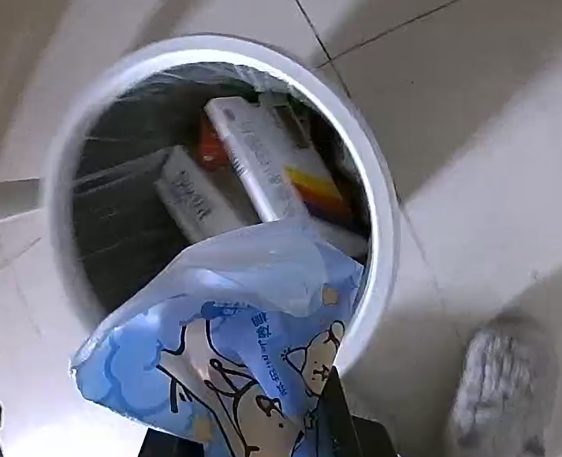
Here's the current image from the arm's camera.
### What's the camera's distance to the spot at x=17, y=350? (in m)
Approximately 0.717 m.

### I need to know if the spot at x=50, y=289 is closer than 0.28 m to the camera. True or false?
False.

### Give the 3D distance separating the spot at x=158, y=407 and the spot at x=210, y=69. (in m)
Approximately 0.245 m.

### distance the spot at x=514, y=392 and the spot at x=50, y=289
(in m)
Approximately 0.628 m.

